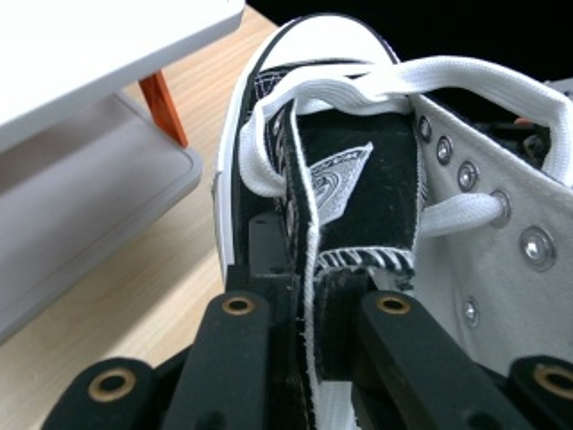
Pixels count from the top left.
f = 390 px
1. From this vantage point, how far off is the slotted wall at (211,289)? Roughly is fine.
slotted wall not found
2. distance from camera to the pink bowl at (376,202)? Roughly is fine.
not in the image
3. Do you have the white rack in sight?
yes
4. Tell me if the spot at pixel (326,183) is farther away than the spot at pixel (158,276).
no
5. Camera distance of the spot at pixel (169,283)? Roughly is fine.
around 12 inches
